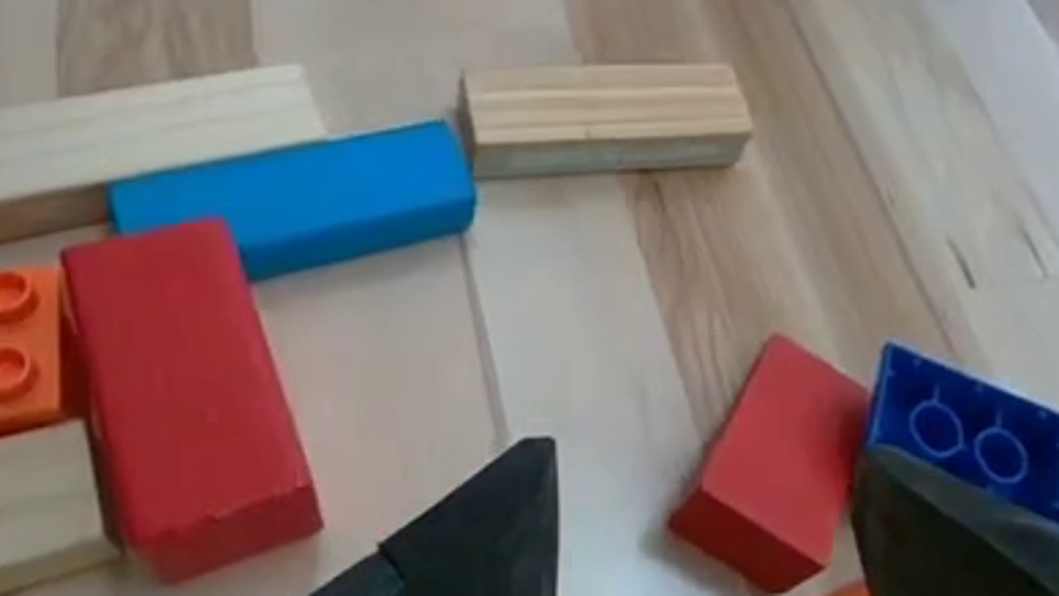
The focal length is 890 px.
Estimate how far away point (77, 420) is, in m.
0.165
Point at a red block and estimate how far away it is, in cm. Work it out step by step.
Location: (194, 425)
Endpoints: (133, 235), (233, 560)
Apparent size = sqrt((233 - 133)^2 + (560 - 235)^2) = 340 px
True size: about 6.4 cm
Depth = focal length * true size / apparent size = 890 * 6.4 / 340 = 16.8 cm
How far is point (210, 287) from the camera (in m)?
0.165
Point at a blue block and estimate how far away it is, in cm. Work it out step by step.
Location: (322, 202)
Endpoints: (282, 148), (306, 268)
Apparent size = sqrt((306 - 282)^2 + (268 - 148)^2) = 122 px
True size: about 2.8 cm
Depth = focal length * true size / apparent size = 890 * 2.8 / 122 = 20.4 cm
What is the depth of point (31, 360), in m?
0.158
